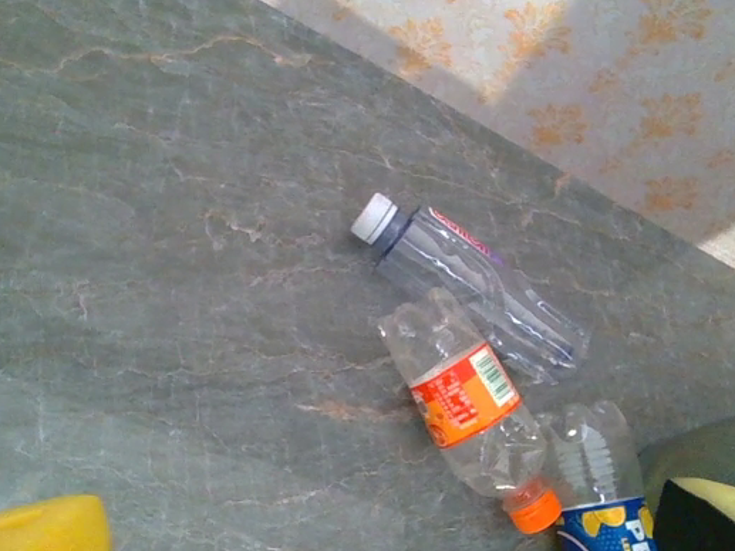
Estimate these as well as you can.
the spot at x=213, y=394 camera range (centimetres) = 31
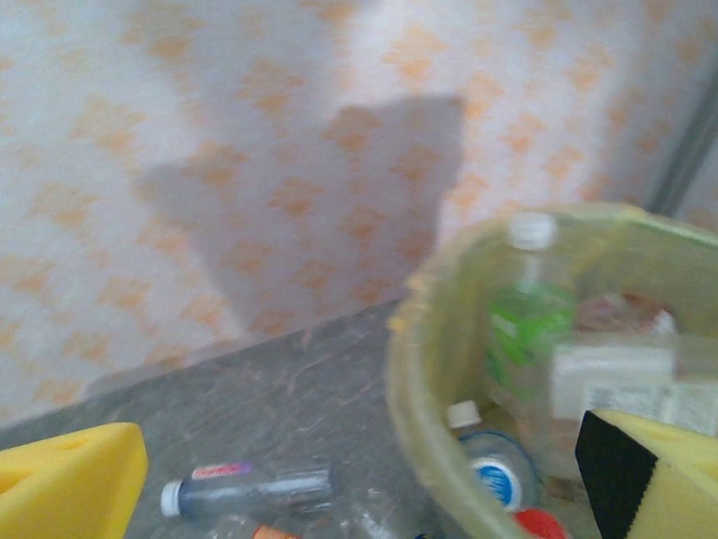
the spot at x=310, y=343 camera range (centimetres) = 62
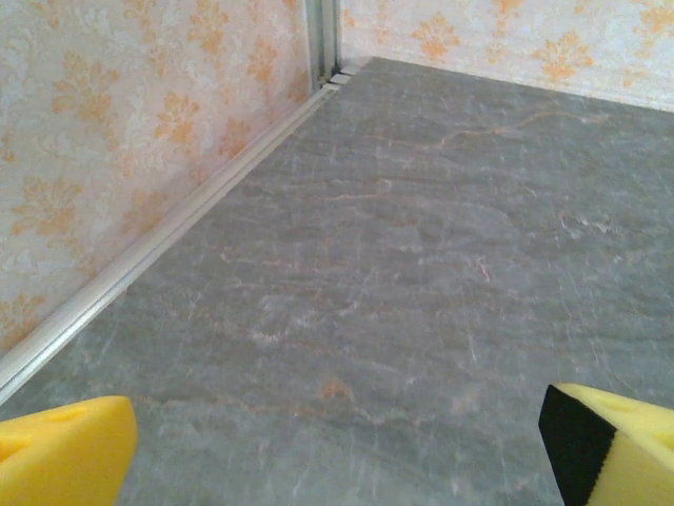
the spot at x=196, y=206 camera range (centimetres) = 37
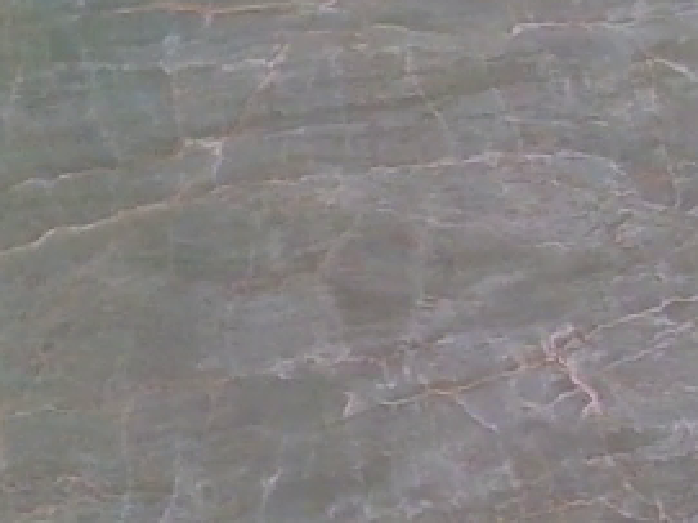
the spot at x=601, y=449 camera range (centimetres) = 19
